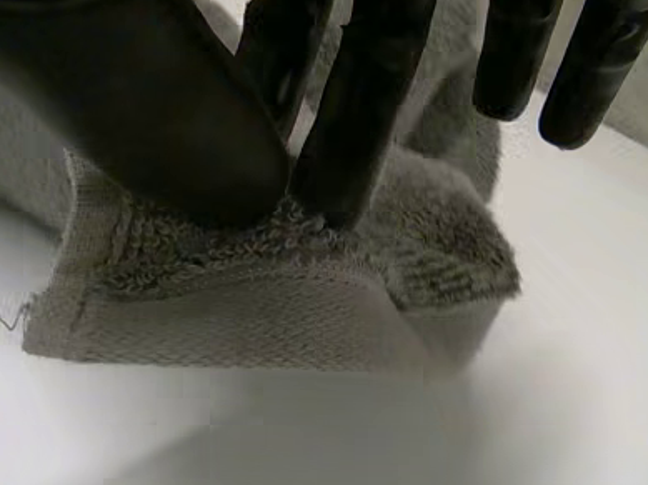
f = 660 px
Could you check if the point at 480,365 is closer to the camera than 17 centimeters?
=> No.
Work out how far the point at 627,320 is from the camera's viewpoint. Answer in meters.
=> Around 0.369 meters.
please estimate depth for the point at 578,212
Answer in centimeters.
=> Around 46.4 centimeters.
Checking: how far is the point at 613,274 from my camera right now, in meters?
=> Around 0.406 meters.
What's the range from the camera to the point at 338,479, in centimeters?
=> Around 23.6 centimeters.
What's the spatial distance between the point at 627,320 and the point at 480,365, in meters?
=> Around 0.117 meters.
